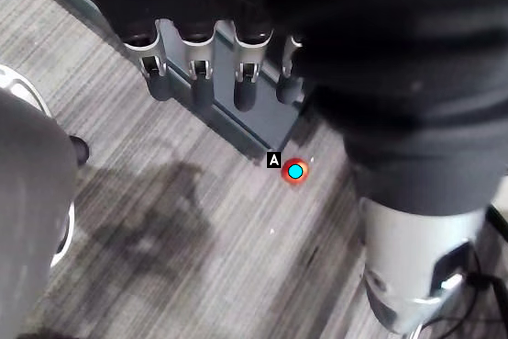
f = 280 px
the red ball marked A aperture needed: 2.5 in
